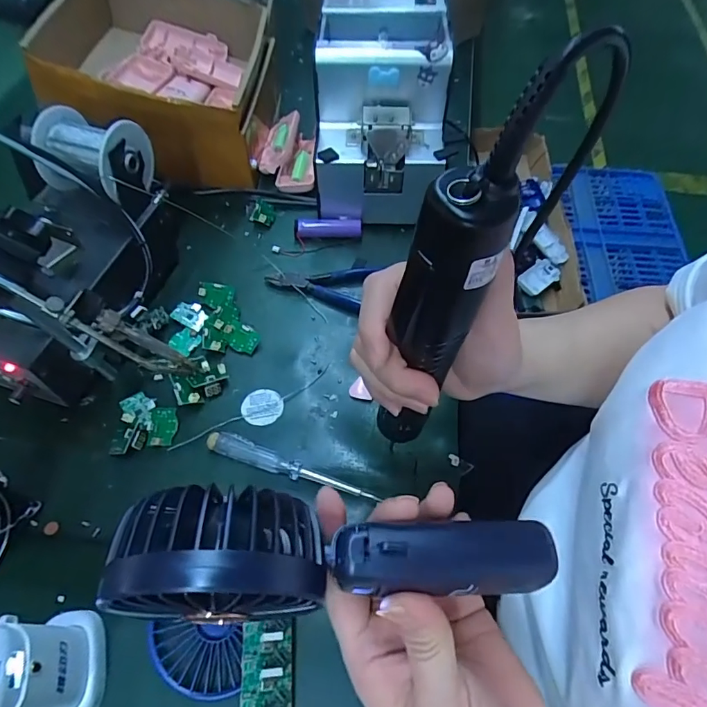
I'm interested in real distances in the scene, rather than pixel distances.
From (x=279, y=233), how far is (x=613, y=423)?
1.166 feet

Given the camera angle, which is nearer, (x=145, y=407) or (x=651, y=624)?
(x=651, y=624)

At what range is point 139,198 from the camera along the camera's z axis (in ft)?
1.241

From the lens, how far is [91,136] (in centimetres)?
36.0

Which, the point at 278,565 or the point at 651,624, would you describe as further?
the point at 651,624

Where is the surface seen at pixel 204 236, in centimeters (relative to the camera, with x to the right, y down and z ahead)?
(-15.4, -12.1, 47.9)

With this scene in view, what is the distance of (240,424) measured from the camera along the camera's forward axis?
1.230 ft

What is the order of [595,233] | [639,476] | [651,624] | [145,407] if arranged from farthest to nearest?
[595,233], [145,407], [639,476], [651,624]

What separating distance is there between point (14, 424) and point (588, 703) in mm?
441

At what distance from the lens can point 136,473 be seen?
0.356 meters

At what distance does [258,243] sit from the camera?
18.92 inches

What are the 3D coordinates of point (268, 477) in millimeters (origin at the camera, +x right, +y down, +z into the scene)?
(-65, 94, 353)

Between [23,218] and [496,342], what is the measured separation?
27.1 centimetres

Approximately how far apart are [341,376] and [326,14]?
346 millimetres

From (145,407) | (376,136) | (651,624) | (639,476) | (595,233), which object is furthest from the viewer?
(595,233)

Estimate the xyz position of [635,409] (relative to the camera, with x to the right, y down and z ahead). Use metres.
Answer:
(0.151, 0.030, 0.247)

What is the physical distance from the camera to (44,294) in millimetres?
249

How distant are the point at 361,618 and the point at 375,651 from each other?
0.015 metres

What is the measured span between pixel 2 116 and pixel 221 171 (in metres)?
0.346

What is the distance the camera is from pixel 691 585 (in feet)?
0.630

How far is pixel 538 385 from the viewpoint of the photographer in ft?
1.029

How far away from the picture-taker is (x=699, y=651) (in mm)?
178

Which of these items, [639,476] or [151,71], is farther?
[151,71]
